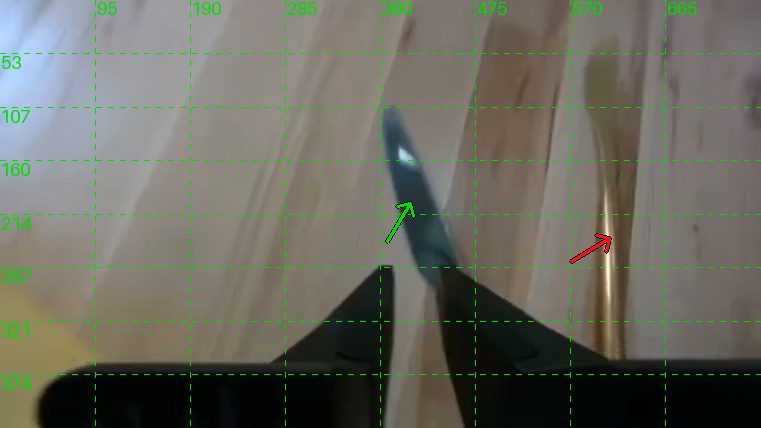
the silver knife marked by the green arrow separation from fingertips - 74 mm
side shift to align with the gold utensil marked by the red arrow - Right by 96 mm
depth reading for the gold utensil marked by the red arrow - 180 mm
